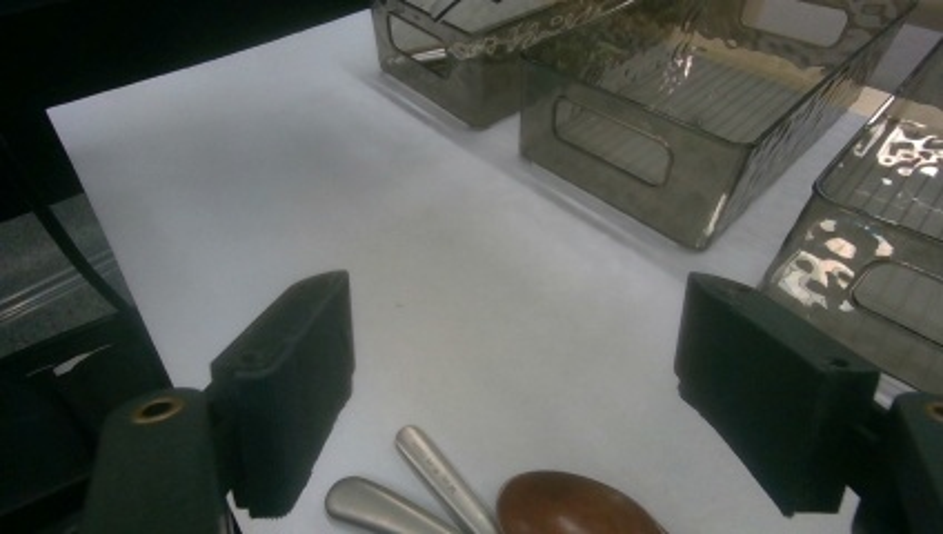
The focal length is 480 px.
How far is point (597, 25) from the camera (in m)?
0.349
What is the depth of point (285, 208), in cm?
33.5
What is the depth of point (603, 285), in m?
0.279
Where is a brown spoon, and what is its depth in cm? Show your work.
Location: (552, 501)
Edge pixels: (499, 502), (637, 502)
Apparent size = 637 - 499 = 138 px
Physical size: about 5.4 cm
Distance from the camera = focal length * physical size / apparent size = 480 * 5.4 / 138 = 18.8 cm
